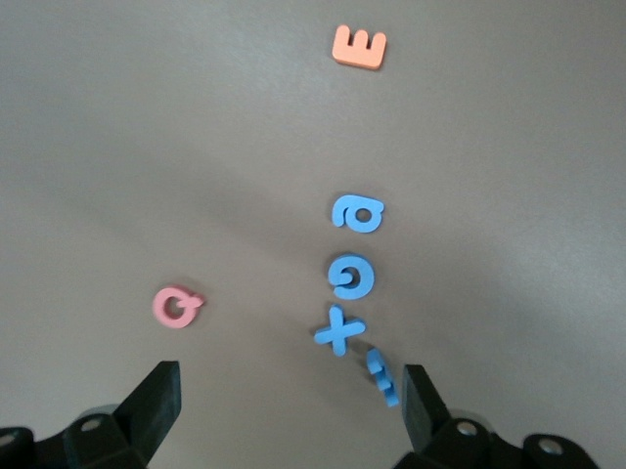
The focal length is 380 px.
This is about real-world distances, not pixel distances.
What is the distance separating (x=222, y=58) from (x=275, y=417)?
273 mm

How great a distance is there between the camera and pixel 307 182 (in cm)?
26.5

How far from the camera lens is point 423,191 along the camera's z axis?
25.8 centimetres

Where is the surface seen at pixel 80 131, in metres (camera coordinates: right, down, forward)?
(-0.173, -0.079, 0.276)

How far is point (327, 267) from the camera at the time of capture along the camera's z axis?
27.6 centimetres

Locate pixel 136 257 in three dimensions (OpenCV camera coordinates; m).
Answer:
(-0.138, 0.014, 0.290)

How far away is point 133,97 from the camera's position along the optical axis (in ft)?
0.875

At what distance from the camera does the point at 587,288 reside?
25.8 cm

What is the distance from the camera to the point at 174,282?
0.291 metres

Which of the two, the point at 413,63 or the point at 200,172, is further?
the point at 200,172

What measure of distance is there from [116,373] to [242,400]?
10.8cm

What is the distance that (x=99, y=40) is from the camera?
26.2cm

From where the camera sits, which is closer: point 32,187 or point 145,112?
point 145,112

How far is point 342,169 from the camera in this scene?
0.856 ft

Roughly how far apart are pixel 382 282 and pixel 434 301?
1.55 inches

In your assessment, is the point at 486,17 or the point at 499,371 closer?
the point at 486,17

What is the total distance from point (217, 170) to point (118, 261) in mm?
108

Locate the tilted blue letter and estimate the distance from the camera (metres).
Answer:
[383,376], 0.265 metres
